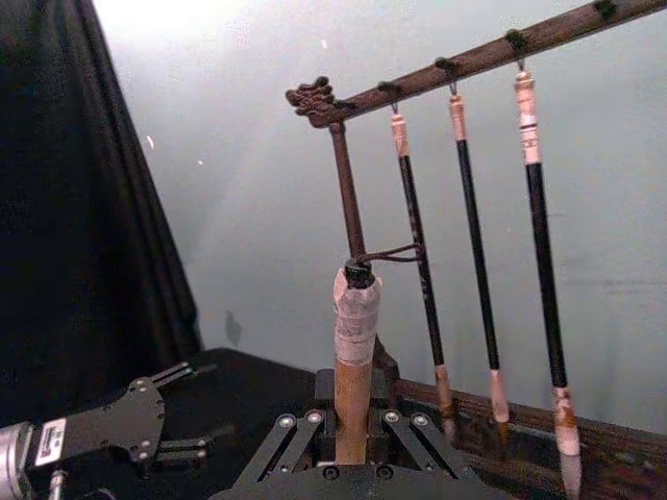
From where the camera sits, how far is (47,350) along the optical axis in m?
0.78

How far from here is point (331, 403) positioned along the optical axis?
141 millimetres

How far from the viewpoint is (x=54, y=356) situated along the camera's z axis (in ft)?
2.58

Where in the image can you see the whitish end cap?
[356, 305]

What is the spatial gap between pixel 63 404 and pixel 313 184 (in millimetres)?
676

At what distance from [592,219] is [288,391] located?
1.499ft

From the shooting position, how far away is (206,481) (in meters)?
0.45

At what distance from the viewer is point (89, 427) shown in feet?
1.06

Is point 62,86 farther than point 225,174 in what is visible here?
Yes

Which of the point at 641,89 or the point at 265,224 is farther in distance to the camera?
the point at 265,224

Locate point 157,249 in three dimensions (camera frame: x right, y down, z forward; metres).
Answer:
(-0.373, -0.002, 0.881)

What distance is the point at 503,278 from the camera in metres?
0.39

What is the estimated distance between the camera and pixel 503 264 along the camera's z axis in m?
0.39

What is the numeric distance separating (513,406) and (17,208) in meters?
0.88

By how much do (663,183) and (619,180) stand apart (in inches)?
1.03

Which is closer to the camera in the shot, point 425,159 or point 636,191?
point 636,191

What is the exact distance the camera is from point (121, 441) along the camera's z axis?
311mm

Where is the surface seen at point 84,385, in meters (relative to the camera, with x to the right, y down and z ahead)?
(-0.494, 0.273, 0.816)
